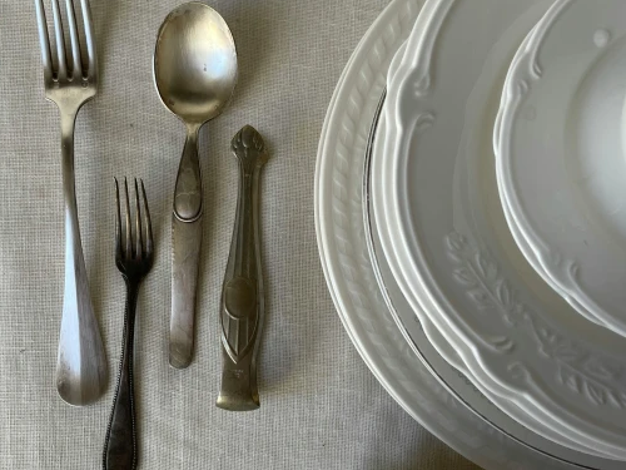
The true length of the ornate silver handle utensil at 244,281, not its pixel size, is 12 centimeters.
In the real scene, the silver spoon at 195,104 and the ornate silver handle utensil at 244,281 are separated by 8 centimeters, point to point.
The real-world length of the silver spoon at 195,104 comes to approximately 16 centimeters.
